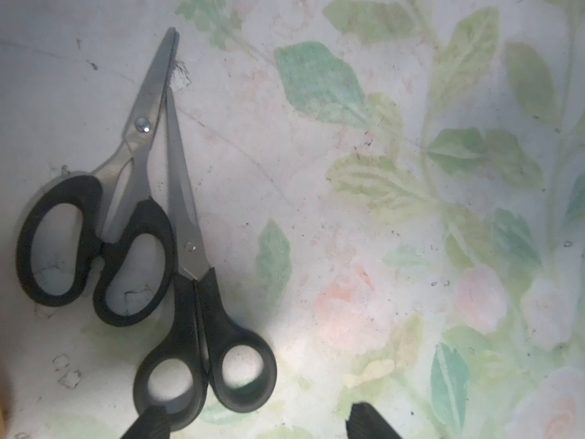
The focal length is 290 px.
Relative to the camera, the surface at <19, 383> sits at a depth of 4.1 inches.
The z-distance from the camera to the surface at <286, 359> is 5.5 inches.
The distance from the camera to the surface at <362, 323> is 6.0 inches.
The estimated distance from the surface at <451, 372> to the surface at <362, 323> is 2.6 inches.
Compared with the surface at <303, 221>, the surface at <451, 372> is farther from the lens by 1.2 inches.
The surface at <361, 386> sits 6.1 inches from the camera.
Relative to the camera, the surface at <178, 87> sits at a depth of 4.9 inches.
